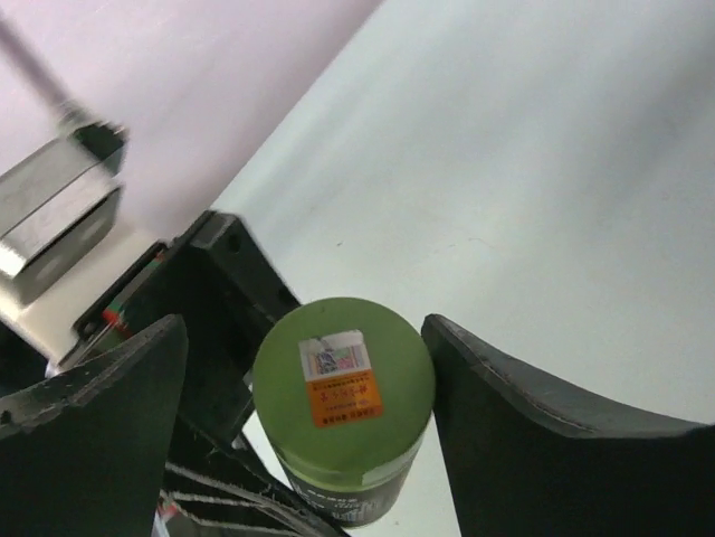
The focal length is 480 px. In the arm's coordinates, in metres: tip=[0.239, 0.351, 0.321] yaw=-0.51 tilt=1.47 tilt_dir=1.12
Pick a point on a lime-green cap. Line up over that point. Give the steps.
Lime-green cap: pixel (335, 455)
Spot straight below the gripper: (303, 325)
Offset right in the image ≈ 0.014 m
Offset up in the image ≈ -0.041 m
Image right, in the arm's axes = (cos(yaw), sin(yaw)) = (cos(-0.51), sin(-0.51)) = (0.873, -0.488)
Image up, in the arm's axes = (-sin(yaw), cos(yaw)) = (0.488, 0.873)
Move = offset right · image right + offset up · image up = 0.014 · (0.873, -0.488) + (-0.041) · (0.488, 0.873) = (-0.008, -0.043) m
Goal = tip + move = (0.239, 0.351) + (-0.008, -0.043) = (0.231, 0.308) m
Length of the move = √((-0.008)² + (-0.043)²) = 0.044 m
Lined up before moving (within 0.02 m)? 0.044 ≥ 0.02, so no
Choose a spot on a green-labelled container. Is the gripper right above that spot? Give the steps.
Green-labelled container: pixel (342, 369)
Spot straight below the gripper: (303, 325)
Offset right in the image ≈ 0.016 m
Offset up in the image ≈ -0.021 m
Image right, in the arm's axes = (cos(yaw), sin(yaw)) = (cos(-0.51), sin(-0.51)) = (0.873, -0.488)
Image up, in the arm's axes = (-sin(yaw), cos(yaw)) = (0.488, 0.873)
Move = offset right · image right + offset up · image up = 0.016 · (0.873, -0.488) + (-0.021) · (0.488, 0.873) = (0.004, -0.026) m
Goal = tip + move = (0.239, 0.351) + (0.004, -0.026) = (0.243, 0.325) m
Length of the move = √(0.004² + (-0.026)²) = 0.026 m
Lined up (within 0.02 m)? 0.026 ≥ 0.02, so no
